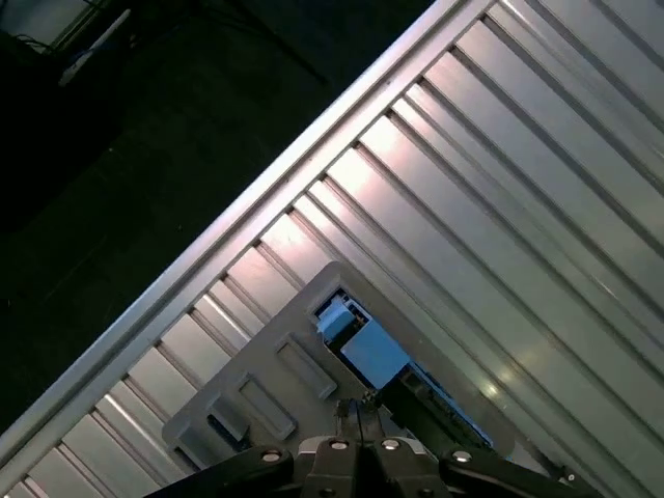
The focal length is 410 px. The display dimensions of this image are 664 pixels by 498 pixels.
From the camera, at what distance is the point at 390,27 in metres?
1.173

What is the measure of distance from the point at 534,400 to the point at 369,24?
1.143 metres

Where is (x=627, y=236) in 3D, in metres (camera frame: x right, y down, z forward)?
(0.252, -0.016, 0.346)

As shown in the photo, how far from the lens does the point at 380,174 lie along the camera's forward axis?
1.155ft

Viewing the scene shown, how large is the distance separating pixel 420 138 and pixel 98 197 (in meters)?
1.075

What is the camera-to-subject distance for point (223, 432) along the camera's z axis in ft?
1.017

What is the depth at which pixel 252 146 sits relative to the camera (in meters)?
1.148

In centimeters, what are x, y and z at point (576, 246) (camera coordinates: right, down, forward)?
(20.9, -0.7, 34.7)

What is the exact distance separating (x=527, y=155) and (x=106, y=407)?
0.416 m

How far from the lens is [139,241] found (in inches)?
44.79

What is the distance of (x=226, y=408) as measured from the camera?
1.067ft

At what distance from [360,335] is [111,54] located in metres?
1.182

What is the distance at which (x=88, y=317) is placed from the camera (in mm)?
1135

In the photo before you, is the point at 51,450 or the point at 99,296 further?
the point at 99,296

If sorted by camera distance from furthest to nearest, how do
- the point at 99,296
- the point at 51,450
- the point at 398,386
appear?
the point at 99,296
the point at 51,450
the point at 398,386

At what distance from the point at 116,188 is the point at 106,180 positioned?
3.8cm

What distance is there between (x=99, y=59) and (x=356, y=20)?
0.702 metres

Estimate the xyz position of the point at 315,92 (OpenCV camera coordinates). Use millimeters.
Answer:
(-41, -456, 1155)

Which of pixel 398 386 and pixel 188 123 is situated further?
pixel 188 123

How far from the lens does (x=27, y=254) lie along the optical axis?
44.58 inches

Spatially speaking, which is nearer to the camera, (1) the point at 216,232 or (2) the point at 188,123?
(1) the point at 216,232

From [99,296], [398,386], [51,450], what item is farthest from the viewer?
[99,296]

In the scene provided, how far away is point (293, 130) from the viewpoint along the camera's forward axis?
115.0 cm
